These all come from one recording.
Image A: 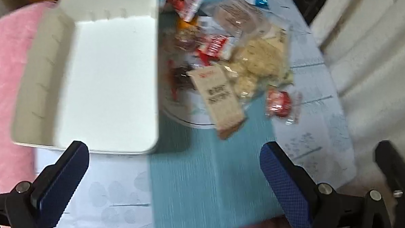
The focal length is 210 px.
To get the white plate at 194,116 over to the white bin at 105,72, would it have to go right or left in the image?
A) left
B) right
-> A)
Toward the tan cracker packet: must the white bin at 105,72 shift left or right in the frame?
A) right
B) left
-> A)
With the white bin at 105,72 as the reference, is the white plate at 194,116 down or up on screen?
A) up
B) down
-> B)
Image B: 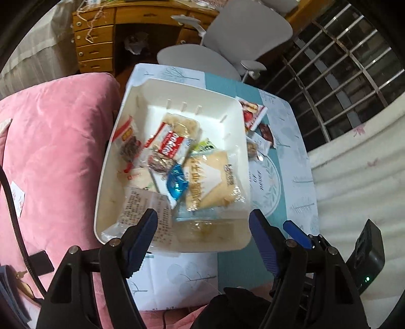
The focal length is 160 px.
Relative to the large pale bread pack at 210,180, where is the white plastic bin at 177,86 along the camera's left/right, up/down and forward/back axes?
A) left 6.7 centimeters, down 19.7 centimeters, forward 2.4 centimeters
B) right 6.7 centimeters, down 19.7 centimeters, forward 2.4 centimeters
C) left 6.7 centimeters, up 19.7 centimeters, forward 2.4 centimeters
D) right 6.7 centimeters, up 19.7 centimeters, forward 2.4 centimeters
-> C)
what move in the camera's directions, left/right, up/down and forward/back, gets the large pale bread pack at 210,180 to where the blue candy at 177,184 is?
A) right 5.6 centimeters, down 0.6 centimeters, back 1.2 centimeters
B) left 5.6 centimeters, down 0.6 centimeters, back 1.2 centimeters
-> B)
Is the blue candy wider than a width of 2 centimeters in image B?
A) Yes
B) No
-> A)
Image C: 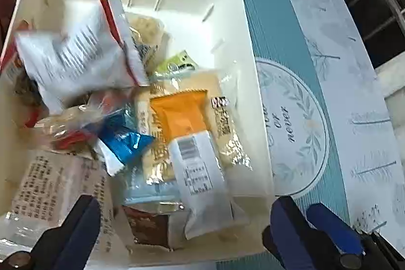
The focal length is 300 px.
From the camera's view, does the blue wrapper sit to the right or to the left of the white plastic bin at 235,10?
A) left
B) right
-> A)
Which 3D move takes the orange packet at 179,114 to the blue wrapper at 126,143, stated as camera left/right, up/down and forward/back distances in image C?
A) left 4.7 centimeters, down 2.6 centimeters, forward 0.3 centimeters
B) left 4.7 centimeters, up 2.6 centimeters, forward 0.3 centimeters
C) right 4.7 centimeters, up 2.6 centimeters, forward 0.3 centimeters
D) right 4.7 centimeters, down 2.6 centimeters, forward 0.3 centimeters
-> A)
